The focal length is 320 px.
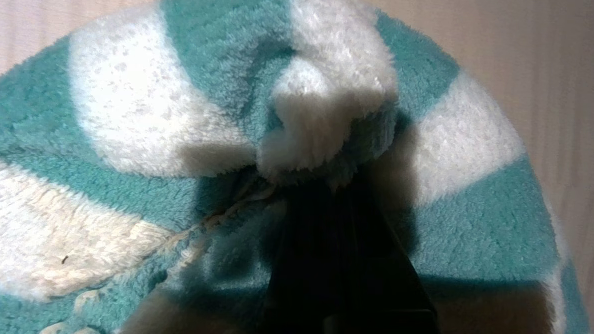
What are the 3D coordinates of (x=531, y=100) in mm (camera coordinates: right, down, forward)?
(101, -29, 135)

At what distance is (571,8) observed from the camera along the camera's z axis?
0.443 ft

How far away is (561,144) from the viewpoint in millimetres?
137

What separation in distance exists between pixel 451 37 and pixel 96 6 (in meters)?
0.137

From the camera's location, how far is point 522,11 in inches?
5.25

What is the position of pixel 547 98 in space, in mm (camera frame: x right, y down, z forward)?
(109, -30, 136)

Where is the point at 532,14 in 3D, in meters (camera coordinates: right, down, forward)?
(0.100, -0.065, 0.134)

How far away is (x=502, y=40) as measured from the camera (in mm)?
133

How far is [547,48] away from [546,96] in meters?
0.020

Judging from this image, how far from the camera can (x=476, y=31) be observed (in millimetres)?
132

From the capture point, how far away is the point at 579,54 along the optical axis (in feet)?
0.447

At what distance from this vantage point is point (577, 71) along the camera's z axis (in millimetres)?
137

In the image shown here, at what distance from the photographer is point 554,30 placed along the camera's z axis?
135 millimetres

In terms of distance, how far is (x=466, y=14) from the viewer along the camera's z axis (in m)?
0.131
